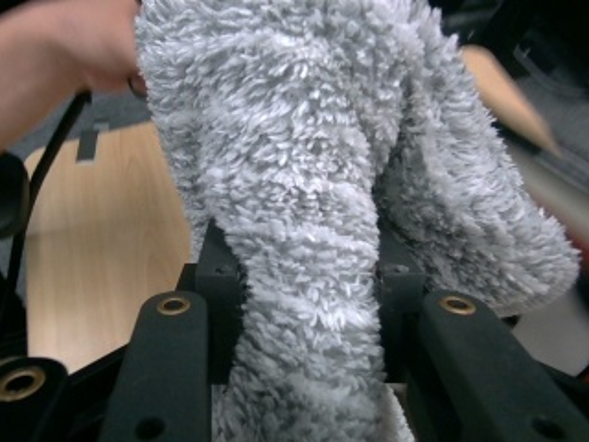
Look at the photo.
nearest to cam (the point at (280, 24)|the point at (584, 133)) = point at (280, 24)
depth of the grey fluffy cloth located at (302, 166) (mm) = 76
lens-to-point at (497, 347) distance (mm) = 64
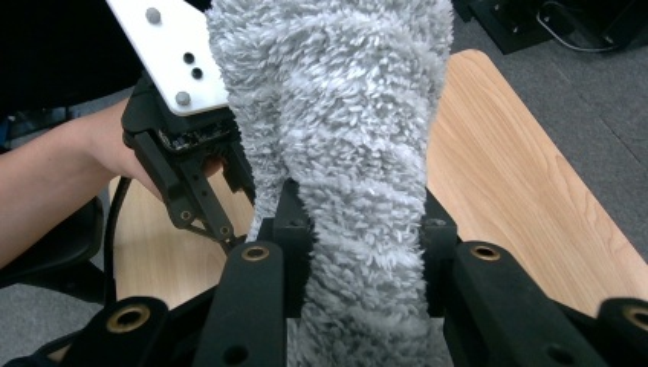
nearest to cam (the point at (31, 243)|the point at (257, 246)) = point at (257, 246)
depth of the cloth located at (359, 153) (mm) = 77
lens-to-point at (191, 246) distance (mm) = 430
